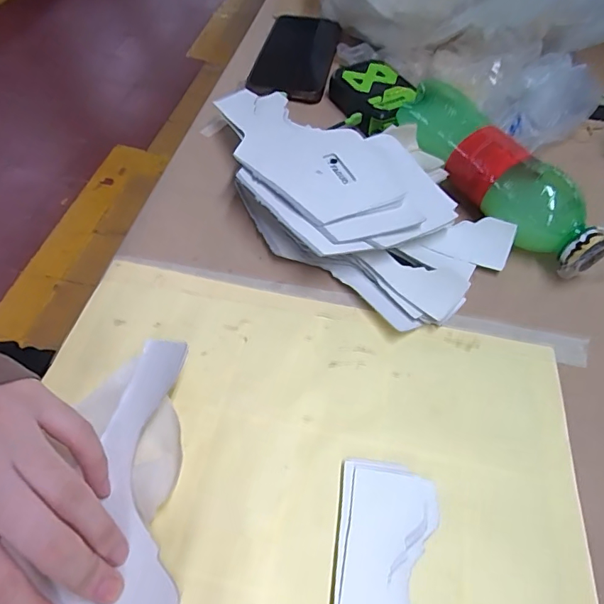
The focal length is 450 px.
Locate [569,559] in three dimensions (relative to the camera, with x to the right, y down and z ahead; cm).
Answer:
(13.4, 12.9, 22.7)

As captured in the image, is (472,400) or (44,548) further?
(472,400)

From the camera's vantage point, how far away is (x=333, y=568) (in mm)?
218

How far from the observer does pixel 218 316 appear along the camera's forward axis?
309 millimetres

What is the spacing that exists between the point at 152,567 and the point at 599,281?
13.80 inches

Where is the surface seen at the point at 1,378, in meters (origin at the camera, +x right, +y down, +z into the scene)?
(-0.136, 0.035, 0.203)

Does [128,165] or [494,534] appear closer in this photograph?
[494,534]

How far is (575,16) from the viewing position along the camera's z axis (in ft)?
1.329

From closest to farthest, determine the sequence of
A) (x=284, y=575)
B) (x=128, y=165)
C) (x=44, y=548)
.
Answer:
(x=44, y=548), (x=284, y=575), (x=128, y=165)

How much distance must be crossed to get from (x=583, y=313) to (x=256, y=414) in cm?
24.4

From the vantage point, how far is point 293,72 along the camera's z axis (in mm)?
662

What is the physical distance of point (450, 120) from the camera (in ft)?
1.227

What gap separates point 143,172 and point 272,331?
1.270 m

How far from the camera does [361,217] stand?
0.321 meters

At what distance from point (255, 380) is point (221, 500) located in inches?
2.86

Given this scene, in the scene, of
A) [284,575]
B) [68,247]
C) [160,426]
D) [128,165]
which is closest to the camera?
[284,575]

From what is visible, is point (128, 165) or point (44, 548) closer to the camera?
point (44, 548)

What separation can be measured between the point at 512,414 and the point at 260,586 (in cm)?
17.2

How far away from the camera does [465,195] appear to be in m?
0.383

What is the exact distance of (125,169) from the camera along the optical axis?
55.73 inches

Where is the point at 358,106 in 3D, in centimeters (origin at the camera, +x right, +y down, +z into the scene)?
(5.5, -19.0, 44.3)

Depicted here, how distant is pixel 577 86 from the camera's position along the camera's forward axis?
1.351ft

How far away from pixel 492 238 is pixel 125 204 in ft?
4.127
